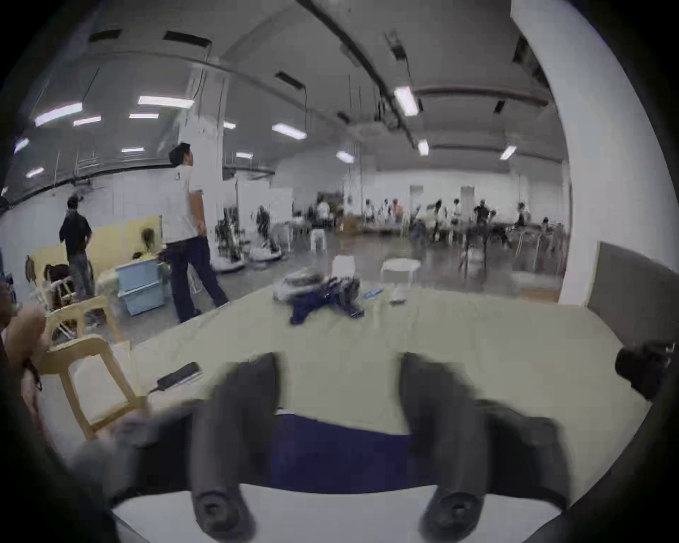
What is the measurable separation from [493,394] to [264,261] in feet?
13.941

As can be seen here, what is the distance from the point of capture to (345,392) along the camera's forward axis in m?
0.441

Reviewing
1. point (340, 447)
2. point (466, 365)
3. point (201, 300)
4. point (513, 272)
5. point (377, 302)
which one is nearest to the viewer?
point (340, 447)

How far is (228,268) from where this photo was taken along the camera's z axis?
3315 millimetres

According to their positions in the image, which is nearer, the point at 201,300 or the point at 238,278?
the point at 201,300

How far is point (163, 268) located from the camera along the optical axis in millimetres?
2158

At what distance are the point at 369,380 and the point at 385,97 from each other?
500.4cm

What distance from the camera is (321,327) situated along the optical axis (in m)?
0.761

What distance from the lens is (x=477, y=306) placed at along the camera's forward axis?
85.4cm

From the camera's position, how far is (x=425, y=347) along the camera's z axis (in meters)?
0.592

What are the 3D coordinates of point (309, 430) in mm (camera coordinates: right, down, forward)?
(-62, 328, 331)

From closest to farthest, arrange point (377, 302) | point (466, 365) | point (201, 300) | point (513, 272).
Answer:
point (466, 365), point (377, 302), point (201, 300), point (513, 272)

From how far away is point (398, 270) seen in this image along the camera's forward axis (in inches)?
62.78

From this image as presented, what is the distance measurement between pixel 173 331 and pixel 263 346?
47.9cm

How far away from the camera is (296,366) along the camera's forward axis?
1.776 feet

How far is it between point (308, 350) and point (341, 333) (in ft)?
0.483

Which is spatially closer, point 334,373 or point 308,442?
point 308,442

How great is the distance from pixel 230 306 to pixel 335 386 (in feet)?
2.522

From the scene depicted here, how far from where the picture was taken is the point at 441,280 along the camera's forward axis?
2969 mm

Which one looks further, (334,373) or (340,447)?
(334,373)

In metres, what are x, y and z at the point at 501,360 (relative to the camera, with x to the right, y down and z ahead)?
(0.507, 0.278, 0.458)

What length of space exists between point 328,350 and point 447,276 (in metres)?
3.144

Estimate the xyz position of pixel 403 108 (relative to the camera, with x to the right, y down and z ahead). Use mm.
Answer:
(1416, -3638, 3354)
